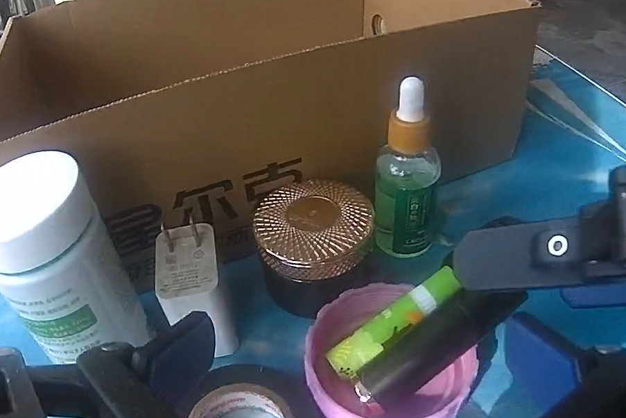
Query: Looking at this photo, what's the depth of the cardboard box located at (202, 86)?
Result: Depth: 21.3 cm.
Query: Can I get the width of the green dropper bottle located at (407, 171)?
Result: Close to 3.3 cm.
Query: For this image, determine the depth of the white bottle located at (33, 223).
Result: 15.3 cm from the camera.
